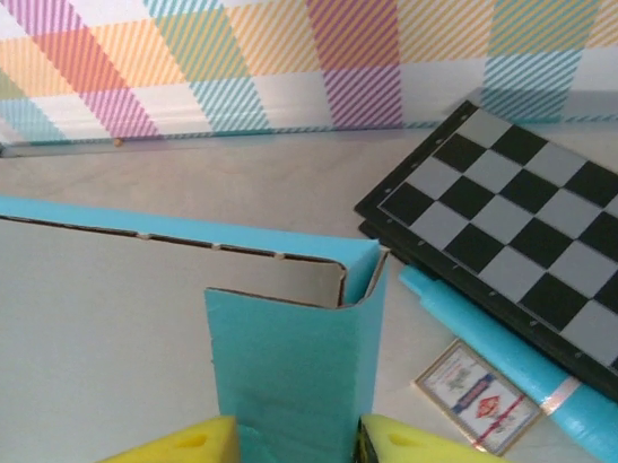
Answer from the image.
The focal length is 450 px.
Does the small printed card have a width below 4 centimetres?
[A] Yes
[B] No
B
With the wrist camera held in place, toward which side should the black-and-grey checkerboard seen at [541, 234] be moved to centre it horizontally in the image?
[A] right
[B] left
B
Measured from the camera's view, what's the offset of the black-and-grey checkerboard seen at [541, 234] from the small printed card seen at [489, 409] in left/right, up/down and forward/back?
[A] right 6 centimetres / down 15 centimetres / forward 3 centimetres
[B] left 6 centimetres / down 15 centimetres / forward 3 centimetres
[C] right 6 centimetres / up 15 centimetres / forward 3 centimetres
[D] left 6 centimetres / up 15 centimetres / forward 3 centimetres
C
